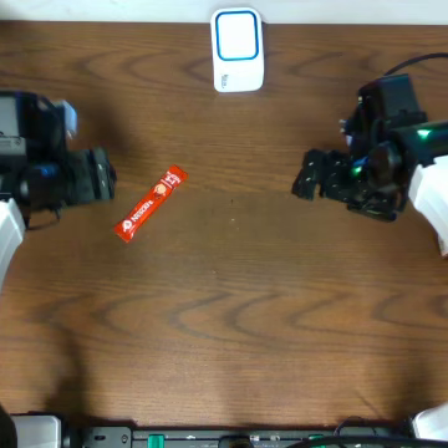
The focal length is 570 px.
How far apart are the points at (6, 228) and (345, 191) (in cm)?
42.1
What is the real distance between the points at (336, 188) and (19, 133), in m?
0.389
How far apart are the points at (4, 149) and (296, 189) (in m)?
0.395
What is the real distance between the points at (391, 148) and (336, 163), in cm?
16.0
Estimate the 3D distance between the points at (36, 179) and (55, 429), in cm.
30.0
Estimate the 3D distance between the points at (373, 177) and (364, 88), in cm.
10.3
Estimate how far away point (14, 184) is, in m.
0.529
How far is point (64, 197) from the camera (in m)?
0.695
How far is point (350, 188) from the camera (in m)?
0.719
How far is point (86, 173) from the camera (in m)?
0.701
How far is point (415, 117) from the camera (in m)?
0.628
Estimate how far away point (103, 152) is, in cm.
72.1
